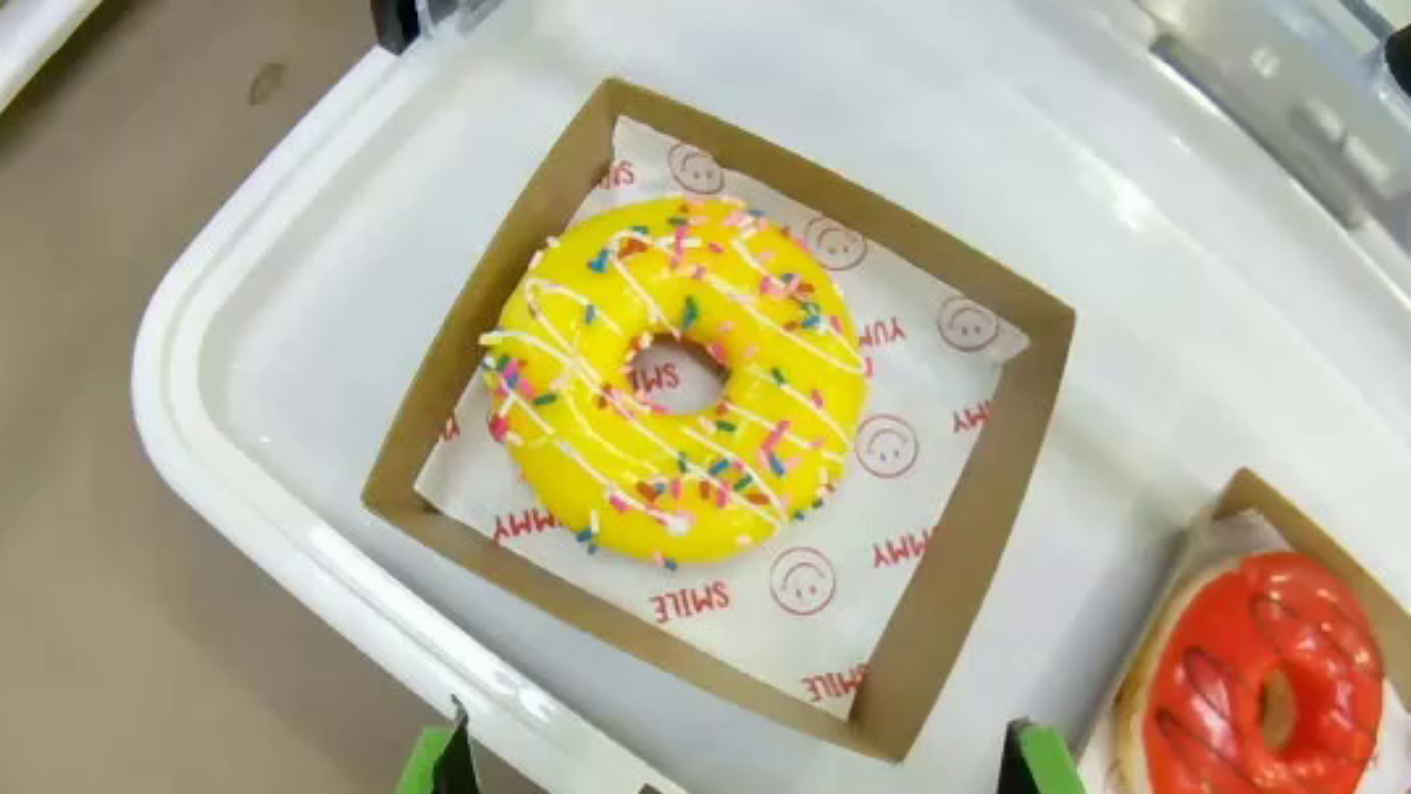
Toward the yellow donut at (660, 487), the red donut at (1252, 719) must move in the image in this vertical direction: up.
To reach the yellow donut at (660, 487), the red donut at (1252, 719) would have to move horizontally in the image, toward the left.
